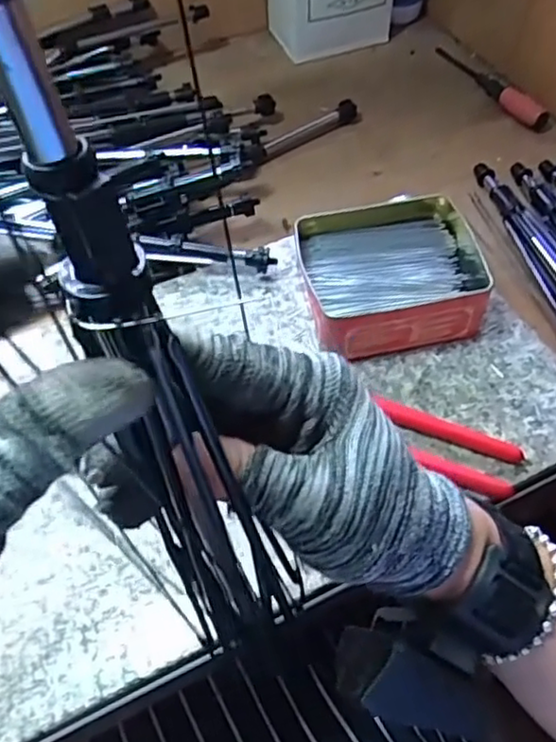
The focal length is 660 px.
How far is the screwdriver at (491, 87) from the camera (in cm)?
67.4
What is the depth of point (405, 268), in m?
0.452
